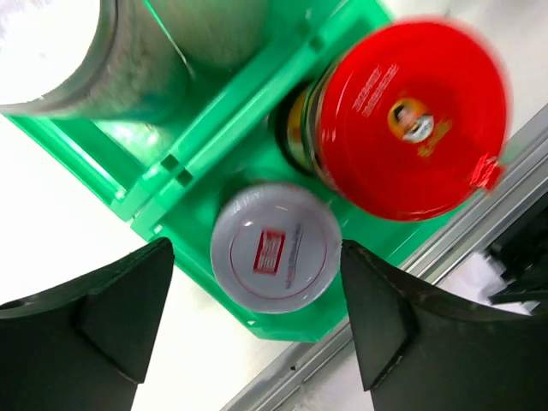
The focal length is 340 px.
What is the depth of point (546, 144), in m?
0.267
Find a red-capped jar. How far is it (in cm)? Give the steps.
Pixel: (404, 122)
Endpoints: (404, 22), (404, 220)
Span in pixels = 220 - 22 = 198 px
Physical span: about 6.3 cm
Distance = focal length * physical span / span in pixels = 340 * 6.3 / 198 = 10.8 cm
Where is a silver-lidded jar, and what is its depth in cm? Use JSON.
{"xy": [90, 59], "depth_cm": 8.7}
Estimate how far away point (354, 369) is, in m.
0.283
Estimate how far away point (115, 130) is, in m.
0.227
